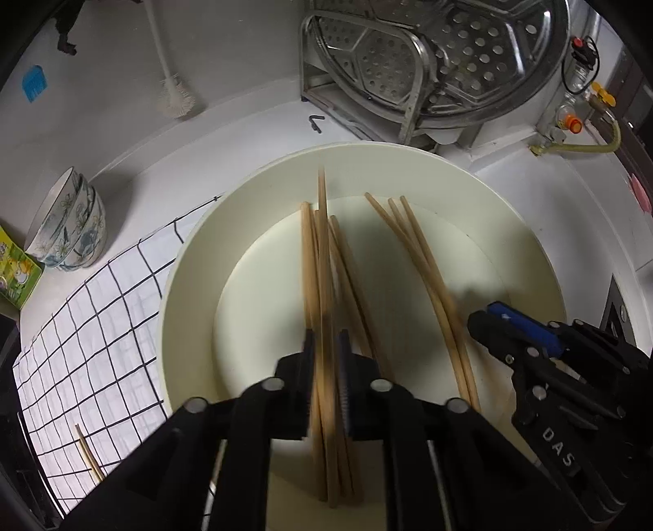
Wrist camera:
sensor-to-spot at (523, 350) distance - 9.4cm
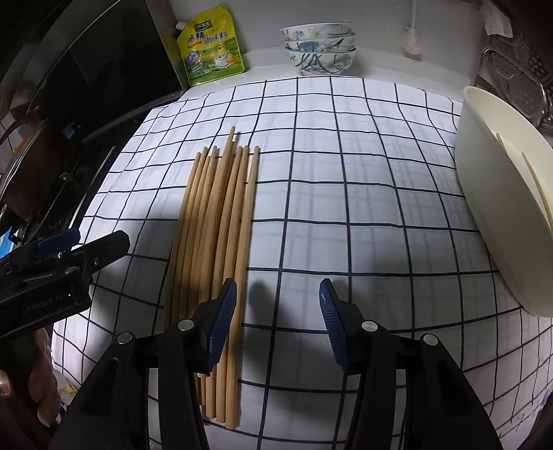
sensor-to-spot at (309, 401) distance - 10.1cm
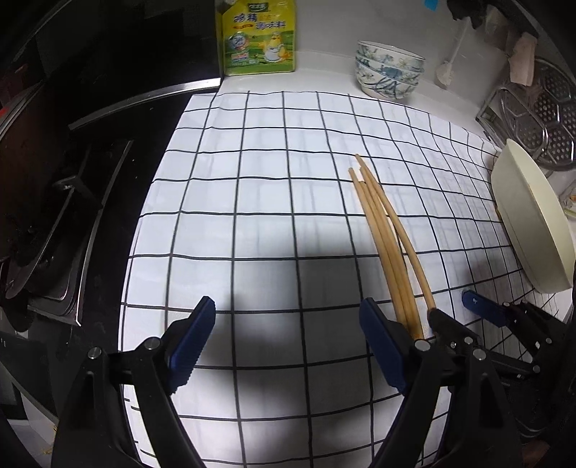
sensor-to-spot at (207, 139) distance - 21.3cm
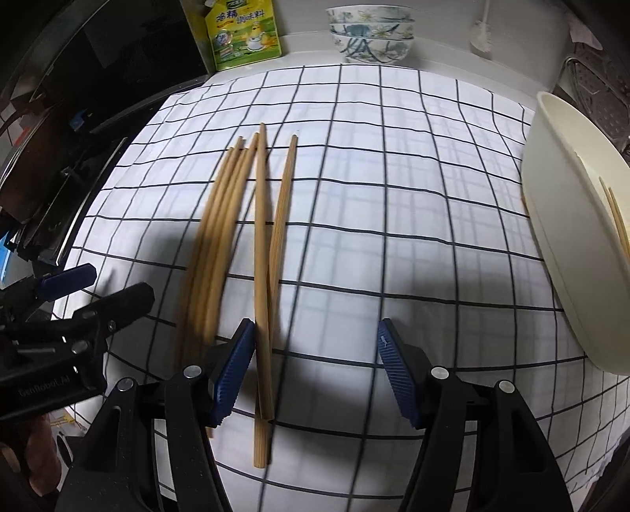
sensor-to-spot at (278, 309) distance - 13.4cm
